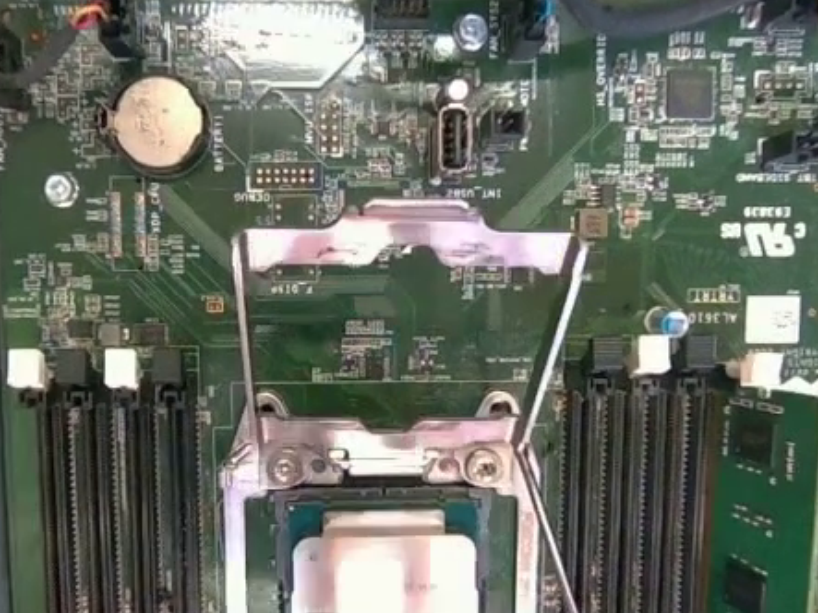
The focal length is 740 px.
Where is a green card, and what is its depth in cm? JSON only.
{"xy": [757, 558], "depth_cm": 15.8}
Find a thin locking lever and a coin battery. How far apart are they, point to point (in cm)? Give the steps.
Thin locking lever: pixel (564, 578), depth ≈ 17.8 cm
Coin battery: pixel (161, 119), depth ≈ 16.2 cm
Offset across the image ≈ 14.2 cm
Depth offset = 17.8 - 16.2 = 1.6 cm
Total distance = sqrt(offset across the image^2 + depth offset^2) = sqrt(14.2^2 + 1.6^2) = 14.3 cm
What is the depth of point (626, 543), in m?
0.18
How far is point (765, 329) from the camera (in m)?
0.17
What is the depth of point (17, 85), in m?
0.15
